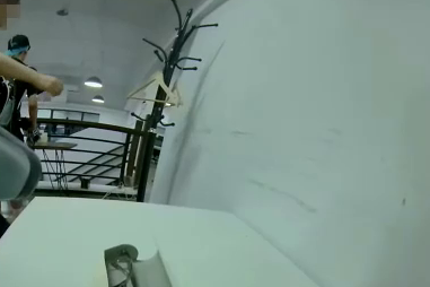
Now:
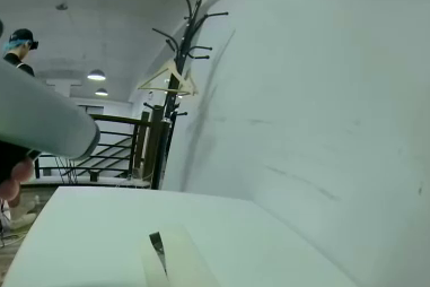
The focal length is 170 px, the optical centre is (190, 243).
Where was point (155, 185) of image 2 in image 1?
[140, 196]
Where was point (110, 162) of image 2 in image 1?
[101, 169]
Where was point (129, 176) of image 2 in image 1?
[120, 184]
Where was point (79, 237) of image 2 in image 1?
[42, 252]
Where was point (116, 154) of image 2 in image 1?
[109, 162]
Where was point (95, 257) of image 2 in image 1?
[52, 272]
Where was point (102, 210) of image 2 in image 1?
[70, 223]
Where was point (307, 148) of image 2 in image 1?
[288, 160]
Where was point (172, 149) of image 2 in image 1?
[160, 159]
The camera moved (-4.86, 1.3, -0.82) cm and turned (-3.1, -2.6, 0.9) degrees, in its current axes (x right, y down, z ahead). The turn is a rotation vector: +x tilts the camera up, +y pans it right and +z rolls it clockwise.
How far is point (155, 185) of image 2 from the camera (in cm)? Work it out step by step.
In image 1: (140, 196)
Lens distortion: small
Corrected for the turn = (140, 196) rotated by (3.1, 2.6, -0.9) degrees = (147, 187)
Parallax in x = 147 - 155 = -8 px, too small to triangulate
Depth by eye ≈ 110.7 cm
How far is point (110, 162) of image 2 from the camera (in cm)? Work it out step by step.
In image 1: (101, 169)
Lens distortion: too large to triangulate
Depth by eye ≈ 292.9 cm
